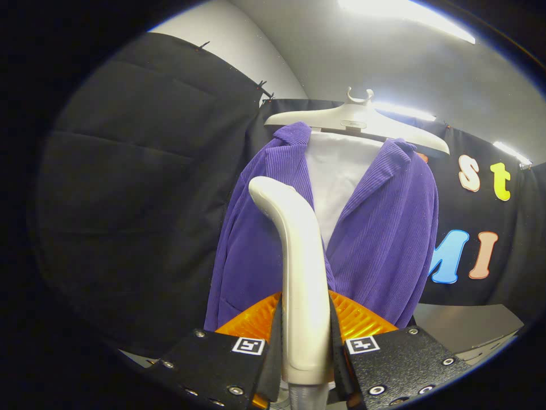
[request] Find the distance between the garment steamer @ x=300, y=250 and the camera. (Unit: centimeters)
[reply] It's roughly 12.1 cm from the lens.
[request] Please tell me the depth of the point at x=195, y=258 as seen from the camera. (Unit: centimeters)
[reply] Somewhere near 79.2 cm.
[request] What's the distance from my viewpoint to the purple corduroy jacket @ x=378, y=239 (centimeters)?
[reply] It's about 22.7 cm away.
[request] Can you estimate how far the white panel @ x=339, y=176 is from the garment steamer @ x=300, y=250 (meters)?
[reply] It's about 0.215 m.
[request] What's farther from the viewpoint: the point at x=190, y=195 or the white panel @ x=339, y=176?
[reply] The point at x=190, y=195 is deeper.
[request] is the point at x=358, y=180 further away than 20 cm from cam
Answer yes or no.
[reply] yes
